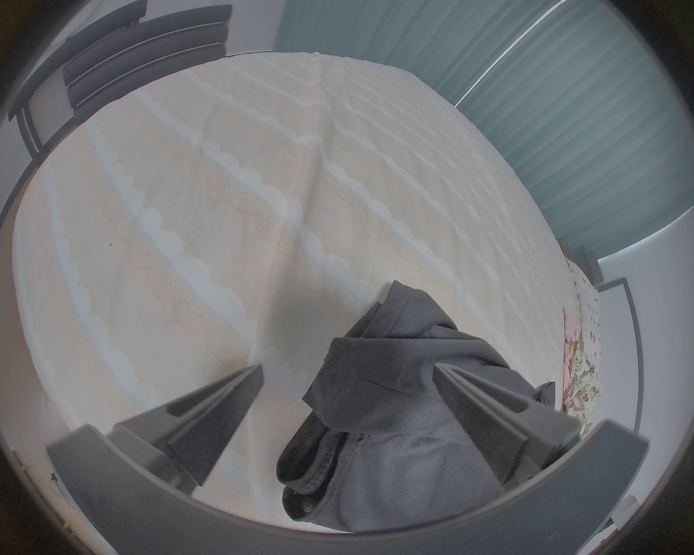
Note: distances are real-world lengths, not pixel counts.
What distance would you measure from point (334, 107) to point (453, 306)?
30.5cm

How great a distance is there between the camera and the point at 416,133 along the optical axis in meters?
0.278

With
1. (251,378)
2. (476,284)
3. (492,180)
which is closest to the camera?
(251,378)

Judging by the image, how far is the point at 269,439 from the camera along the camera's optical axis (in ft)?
0.267

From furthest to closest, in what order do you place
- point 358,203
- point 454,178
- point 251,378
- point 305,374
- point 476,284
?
point 454,178, point 476,284, point 358,203, point 305,374, point 251,378

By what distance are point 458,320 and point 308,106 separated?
1.038 ft

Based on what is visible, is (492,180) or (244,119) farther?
(492,180)

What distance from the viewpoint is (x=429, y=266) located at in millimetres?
176

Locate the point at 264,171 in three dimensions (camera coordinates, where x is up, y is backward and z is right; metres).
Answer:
(0.088, -0.137, -0.069)

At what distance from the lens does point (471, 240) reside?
8.91 inches

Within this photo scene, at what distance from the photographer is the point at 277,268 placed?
117mm

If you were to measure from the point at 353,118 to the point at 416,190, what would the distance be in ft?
0.473

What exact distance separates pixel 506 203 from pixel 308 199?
0.514 meters

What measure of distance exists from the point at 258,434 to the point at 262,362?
0.141 ft

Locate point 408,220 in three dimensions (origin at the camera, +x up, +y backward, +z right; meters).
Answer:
(0.059, -0.184, 0.064)

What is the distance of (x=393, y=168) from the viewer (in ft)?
0.670

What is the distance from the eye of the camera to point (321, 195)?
0.495 ft

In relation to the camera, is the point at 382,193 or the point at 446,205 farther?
the point at 446,205

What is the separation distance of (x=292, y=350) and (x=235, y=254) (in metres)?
0.071

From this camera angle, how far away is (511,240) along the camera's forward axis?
302 millimetres

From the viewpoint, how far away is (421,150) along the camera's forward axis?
25.5 centimetres

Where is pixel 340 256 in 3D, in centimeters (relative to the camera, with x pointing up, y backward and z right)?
(1.6, -14.1, -0.5)

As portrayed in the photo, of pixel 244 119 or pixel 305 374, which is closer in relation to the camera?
pixel 305 374
